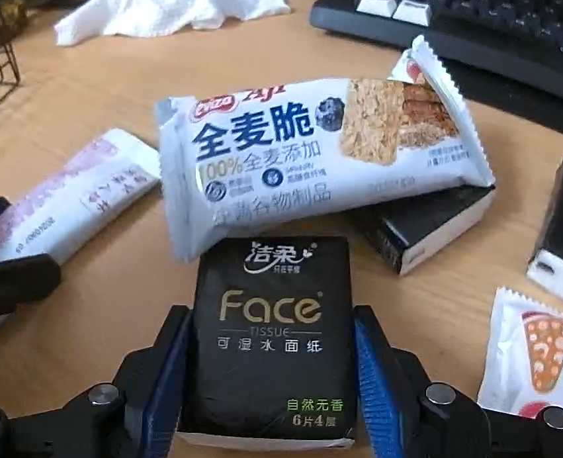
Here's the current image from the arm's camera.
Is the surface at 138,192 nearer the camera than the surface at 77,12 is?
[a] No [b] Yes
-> b
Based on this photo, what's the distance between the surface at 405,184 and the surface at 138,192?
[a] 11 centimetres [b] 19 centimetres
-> a
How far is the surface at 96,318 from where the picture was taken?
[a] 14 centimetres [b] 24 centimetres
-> a
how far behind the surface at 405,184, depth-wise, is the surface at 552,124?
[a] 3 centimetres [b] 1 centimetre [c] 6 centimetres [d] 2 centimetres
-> c
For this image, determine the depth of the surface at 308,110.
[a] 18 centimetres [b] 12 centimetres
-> b
